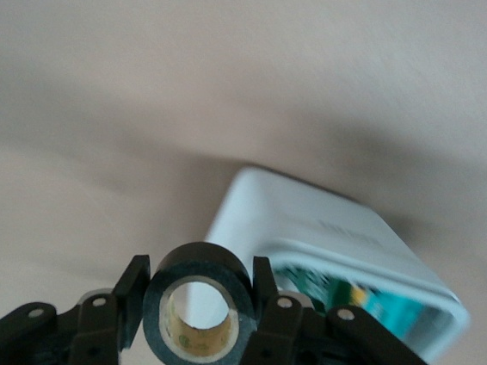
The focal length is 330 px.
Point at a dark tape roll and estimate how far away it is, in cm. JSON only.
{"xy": [179, 343], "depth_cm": 14.6}
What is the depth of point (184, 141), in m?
0.277
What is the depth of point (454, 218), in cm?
31.8
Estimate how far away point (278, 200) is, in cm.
22.8
